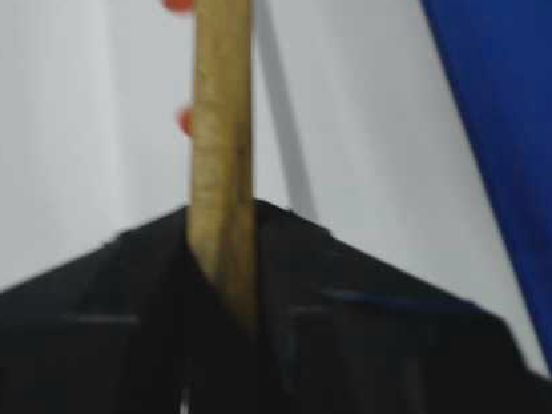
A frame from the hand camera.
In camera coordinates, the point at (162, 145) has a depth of 35.9 centimetres.
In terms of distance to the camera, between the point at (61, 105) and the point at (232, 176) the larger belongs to the point at (61, 105).
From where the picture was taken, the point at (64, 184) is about 34.9 centimetres away.
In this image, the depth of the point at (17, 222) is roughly 34.1 centimetres.
